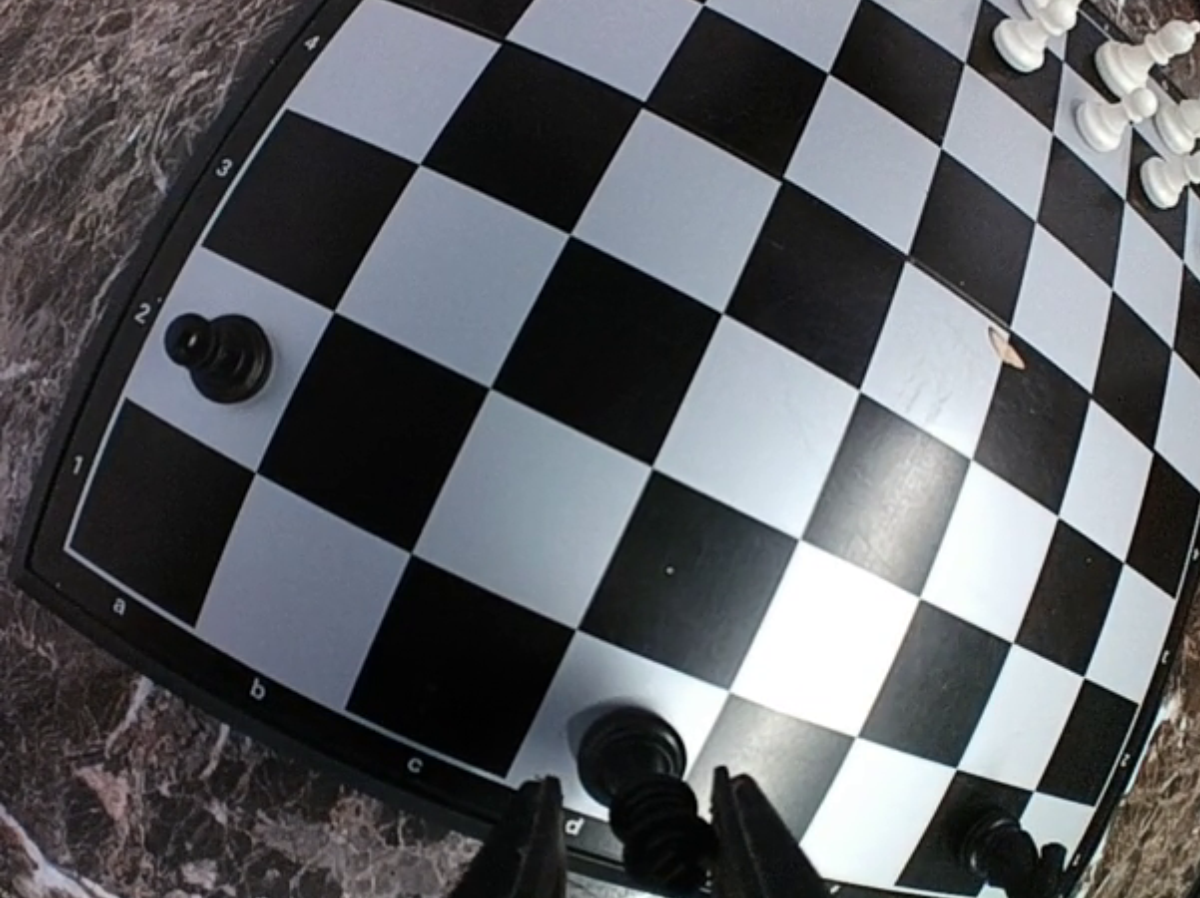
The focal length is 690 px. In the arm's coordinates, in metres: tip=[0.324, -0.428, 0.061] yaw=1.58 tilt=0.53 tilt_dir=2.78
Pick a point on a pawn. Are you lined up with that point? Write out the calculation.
Pawn: at (1165, 176)
Spot straight below the gripper: (639, 806)
Offset right in the image ≈ 0.165 m
Offset up in the image ≈ 0.133 m
Image right, in the arm's axes = (cos(yaw), sin(yaw)) = (cos(1.58), sin(1.58)) = (-0.009, 1.000)
Image up, in the arm's axes = (-sin(yaw), cos(yaw)) = (-1.000, -0.009)
Move = offset right × image right + offset up × image up = 0.165 × (-0.009, 1.000) + 0.133 × (-1.000, -0.009) = (-0.134, 0.164) m
Target = tip + move = (0.324, -0.428) + (-0.134, 0.164) = (0.190, -0.264) m
Distance to move = √((-0.134)² + 0.164²) = 0.212 m
Lined up (within 0.02 m)? 0.212 ≥ 0.02, so no
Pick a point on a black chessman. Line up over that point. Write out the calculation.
Black chessman: at (224, 352)
Spot straight below the gripper: (639, 806)
Offset right in the image ≈ -0.062 m
Offset up in the image ≈ 0.070 m
Image right, in the arm's axes = (cos(yaw), sin(yaw)) = (cos(1.58), sin(1.58)) = (-0.009, 1.000)
Image up, in the arm's axes = (-sin(yaw), cos(yaw)) = (-1.000, -0.009)
Move = offset right × image right + offset up × image up = -0.062 × (-0.009, 1.000) + 0.070 × (-1.000, -0.009) = (-0.069, -0.063) m
Target = tip + move = (0.324, -0.428) + (-0.069, -0.063) = (0.255, -0.491) m
Distance to move = √((-0.069)² + (-0.063)²) = 0.093 m
Lined up already (within 0.02 m)? 0.093 ≥ 0.02, so no
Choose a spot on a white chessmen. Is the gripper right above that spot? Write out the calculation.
White chessmen: at (1103, 122)
Spot straight below the gripper: (639, 806)
Offset right in the image ≈ 0.137 m
Offset up in the image ≈ 0.144 m
Image right, in the arm's axes = (cos(yaw), sin(yaw)) = (cos(1.58), sin(1.58)) = (-0.009, 1.000)
Image up, in the arm's axes = (-sin(yaw), cos(yaw)) = (-1.000, -0.009)
Move = offset right × image right + offset up × image up = 0.137 × (-0.009, 1.000) + 0.144 × (-1.000, -0.009) = (-0.145, 0.136) m
Target = tip + move = (0.324, -0.428) + (-0.145, 0.136) = (0.179, -0.292) m
Distance to move = √((-0.145)² + 0.136²) = 0.199 m
Lined up (within 0.02 m)? 0.199 ≥ 0.02, so no
